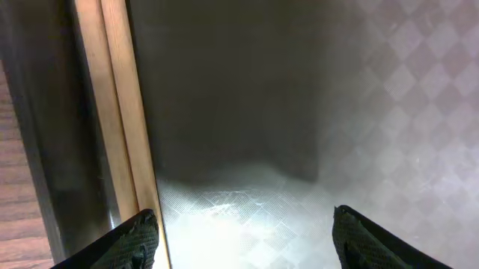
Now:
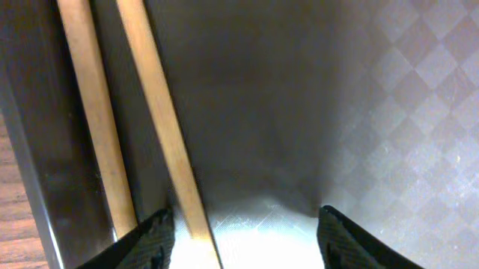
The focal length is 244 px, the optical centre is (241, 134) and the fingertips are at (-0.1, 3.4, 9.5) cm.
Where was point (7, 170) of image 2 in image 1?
[9, 172]
